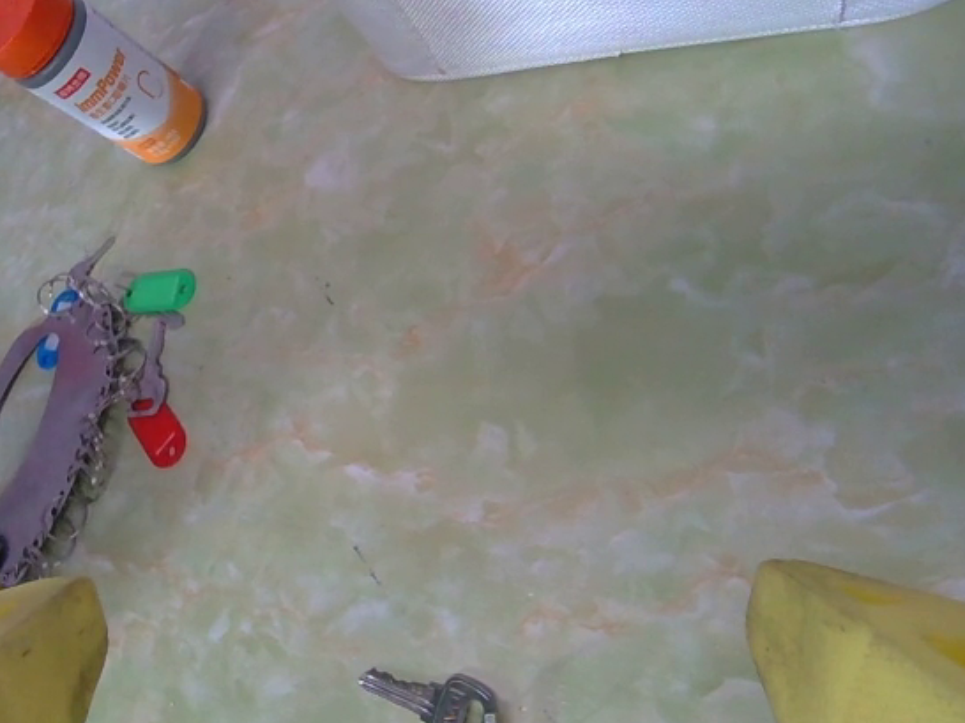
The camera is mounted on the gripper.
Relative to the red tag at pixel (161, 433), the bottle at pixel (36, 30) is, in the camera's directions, 47 mm to the left, 188 mm up and 30 mm back.
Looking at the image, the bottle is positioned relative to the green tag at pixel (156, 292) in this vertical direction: up.
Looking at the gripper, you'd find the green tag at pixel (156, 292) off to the left in this shot.
